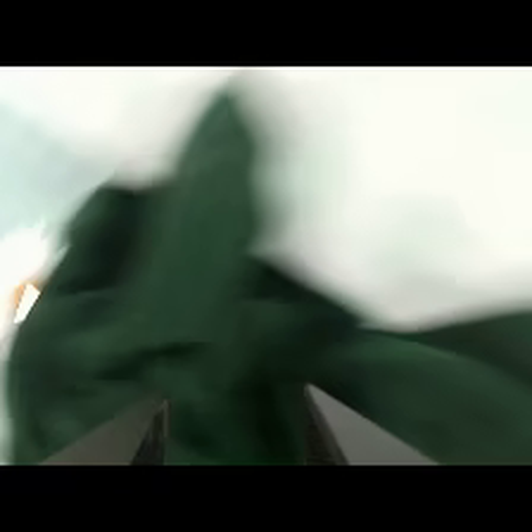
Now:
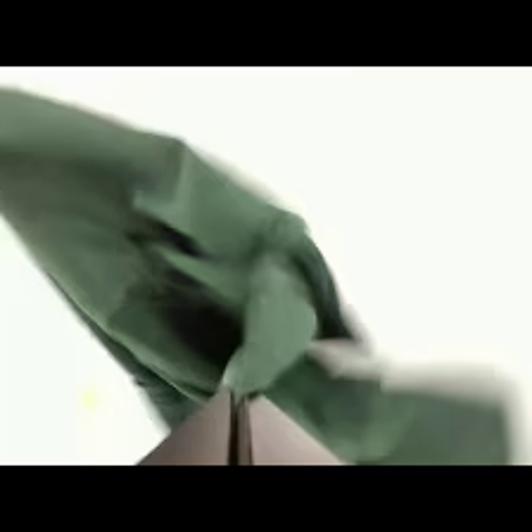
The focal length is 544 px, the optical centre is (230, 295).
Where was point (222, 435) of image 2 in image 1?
on the gripper
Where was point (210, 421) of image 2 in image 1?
on the gripper
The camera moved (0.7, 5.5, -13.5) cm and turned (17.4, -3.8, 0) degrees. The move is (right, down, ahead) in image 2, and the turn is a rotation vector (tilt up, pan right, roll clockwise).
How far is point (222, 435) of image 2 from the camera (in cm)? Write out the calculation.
Same point in image 1: it moves with the camera, so can't triangulate
Estimated depth: about 15.0 cm
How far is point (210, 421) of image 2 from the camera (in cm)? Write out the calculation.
Same point in image 1: it moves with the camera, so can't triangulate
Estimated depth: about 15.8 cm
